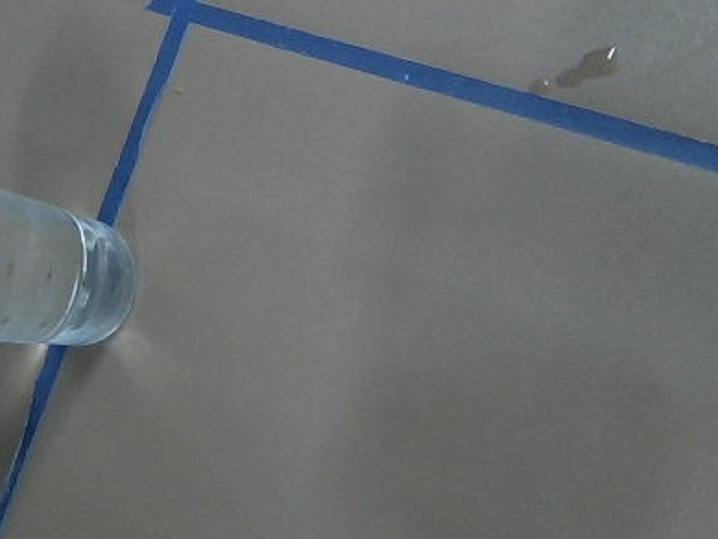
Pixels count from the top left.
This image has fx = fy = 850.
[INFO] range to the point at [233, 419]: 0.37 m
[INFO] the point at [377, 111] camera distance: 0.37 m
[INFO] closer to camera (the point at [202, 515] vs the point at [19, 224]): the point at [19, 224]
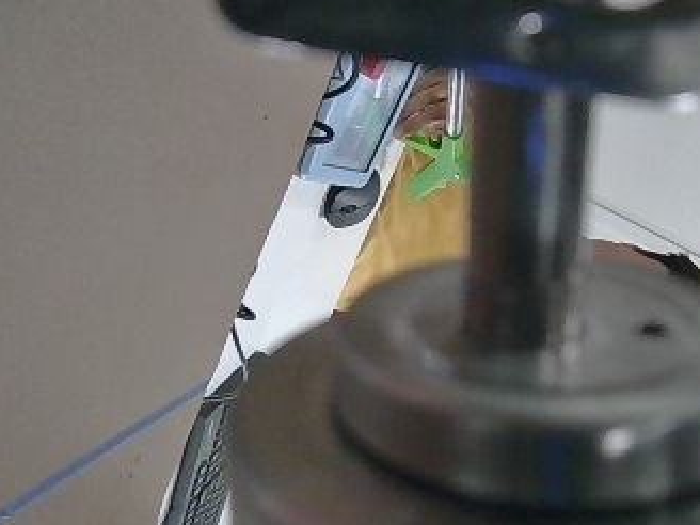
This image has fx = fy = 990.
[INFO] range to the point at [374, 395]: 0.15 m
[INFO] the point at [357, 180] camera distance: 1.09 m
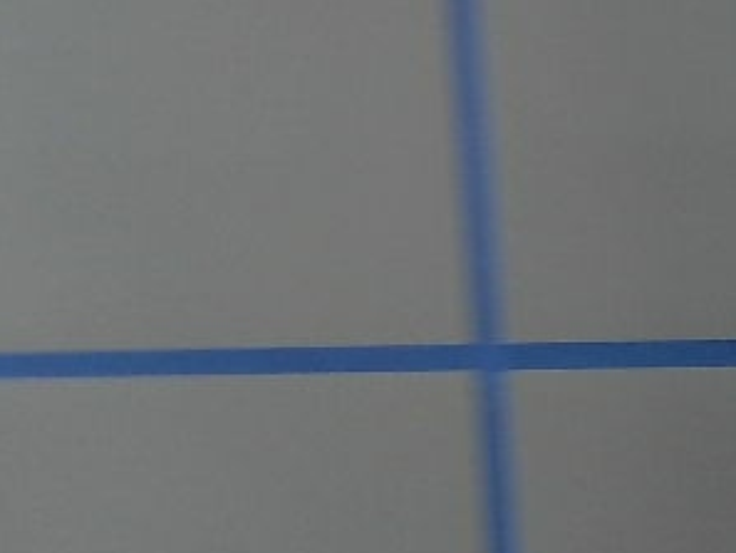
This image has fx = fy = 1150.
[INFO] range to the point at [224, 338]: 0.42 m
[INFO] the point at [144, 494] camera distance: 0.42 m
